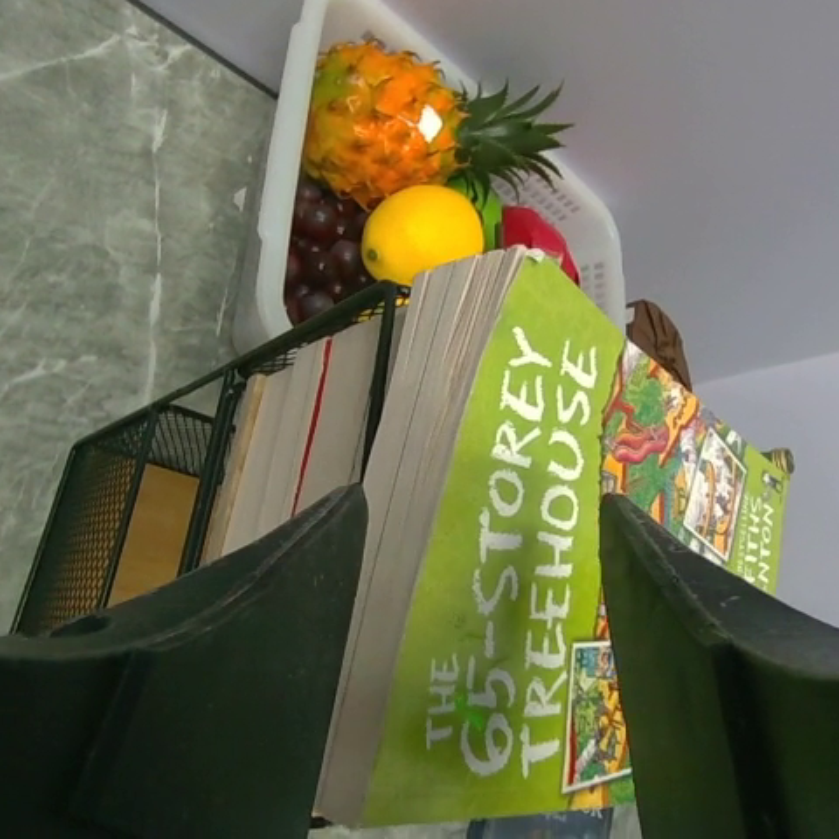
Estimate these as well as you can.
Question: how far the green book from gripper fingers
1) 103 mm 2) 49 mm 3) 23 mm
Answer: 2)

